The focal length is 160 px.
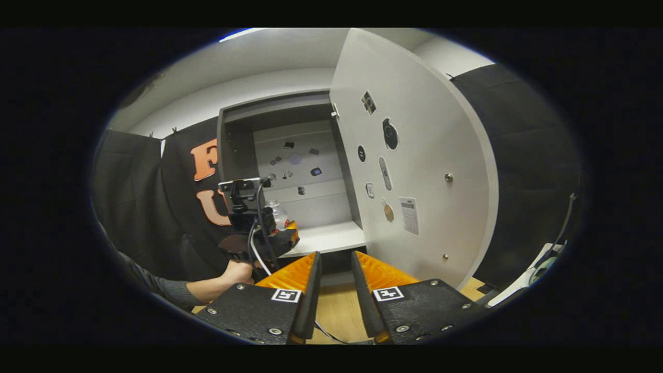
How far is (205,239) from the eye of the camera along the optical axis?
2.603 feet

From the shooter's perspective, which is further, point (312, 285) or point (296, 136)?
point (296, 136)

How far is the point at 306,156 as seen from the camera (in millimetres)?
740

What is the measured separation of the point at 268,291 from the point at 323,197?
0.730 meters

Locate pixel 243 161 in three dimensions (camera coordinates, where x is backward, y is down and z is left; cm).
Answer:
(-53.0, -16.9, 34.9)

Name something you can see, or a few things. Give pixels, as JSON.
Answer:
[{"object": "worktop", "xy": [334, 316]}]

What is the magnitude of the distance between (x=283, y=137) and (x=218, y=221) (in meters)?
0.750

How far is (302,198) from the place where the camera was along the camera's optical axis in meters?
0.779

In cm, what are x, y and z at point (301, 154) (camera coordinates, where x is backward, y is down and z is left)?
(-73.2, -24.9, 14.8)

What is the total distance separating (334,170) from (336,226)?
31.8 centimetres

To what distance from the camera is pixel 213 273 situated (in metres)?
0.804

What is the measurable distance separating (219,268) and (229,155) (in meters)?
1.064

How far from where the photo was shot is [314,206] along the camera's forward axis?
79.8cm

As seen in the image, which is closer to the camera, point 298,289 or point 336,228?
point 298,289

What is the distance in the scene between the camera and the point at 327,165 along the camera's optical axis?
0.768 m

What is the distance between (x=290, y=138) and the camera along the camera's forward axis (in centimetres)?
70.2

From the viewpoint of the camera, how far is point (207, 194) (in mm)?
772

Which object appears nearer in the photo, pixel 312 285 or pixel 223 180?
pixel 312 285
